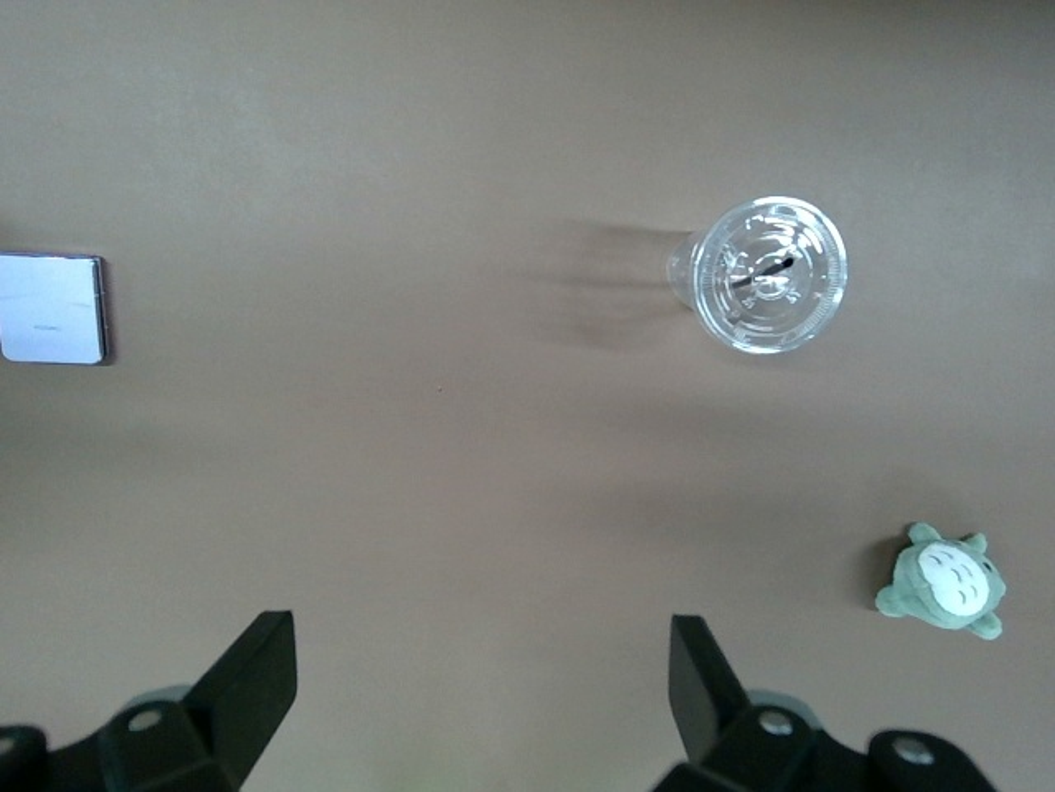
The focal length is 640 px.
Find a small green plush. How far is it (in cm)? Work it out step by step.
Location: (947, 584)
Endpoints: (936, 623), (956, 542)
Size in the image = √((956 - 936)² + (623 - 542)²) = 83 px
Physical size ≈ 7.4 cm
Depth = focal length · physical size / size in the image = 640 · 7.4 / 83 = 57.1 cm
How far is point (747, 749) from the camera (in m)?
0.10
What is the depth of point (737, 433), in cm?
57.1
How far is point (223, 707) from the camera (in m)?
0.11
